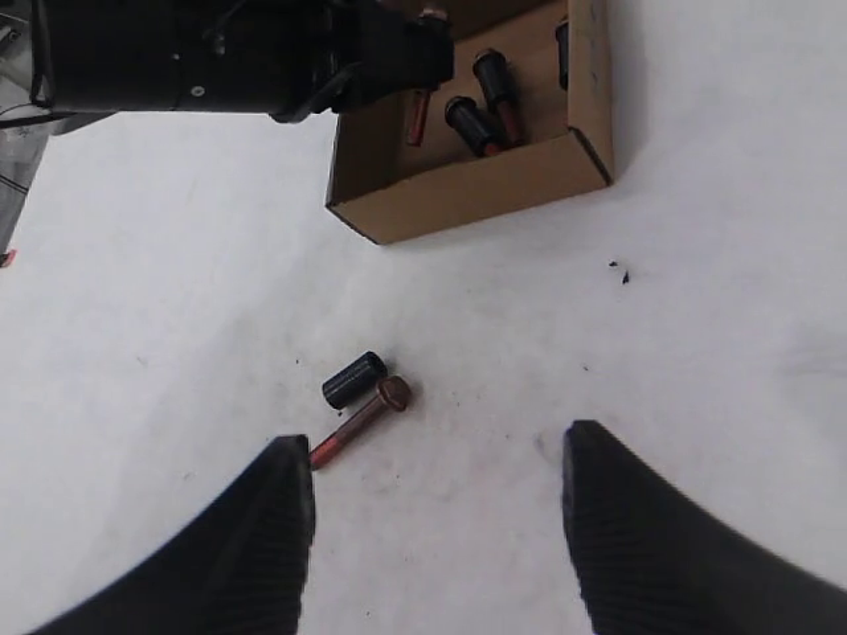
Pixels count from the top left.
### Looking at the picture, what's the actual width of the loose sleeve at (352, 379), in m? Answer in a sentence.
Side to side, the width of the loose sleeve at (352, 379) is about 0.018 metres.

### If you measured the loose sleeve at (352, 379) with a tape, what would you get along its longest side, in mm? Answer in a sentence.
The object referred to as the loose sleeve at (352, 379) is roughly 36 millimetres long.

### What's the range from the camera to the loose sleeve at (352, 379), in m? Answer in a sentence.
Relative to the camera, the loose sleeve at (352, 379) sits at a depth of 0.343 metres.

